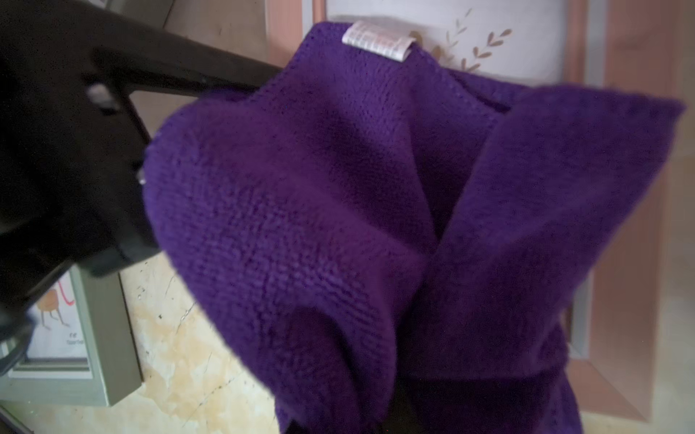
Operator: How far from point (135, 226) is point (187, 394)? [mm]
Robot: about 165 mm
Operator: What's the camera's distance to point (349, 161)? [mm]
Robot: about 94 mm
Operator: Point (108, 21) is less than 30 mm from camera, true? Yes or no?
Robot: no
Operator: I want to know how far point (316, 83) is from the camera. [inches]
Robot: about 3.9 in
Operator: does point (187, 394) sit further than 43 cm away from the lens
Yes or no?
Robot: no
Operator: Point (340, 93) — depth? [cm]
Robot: about 10.0 cm
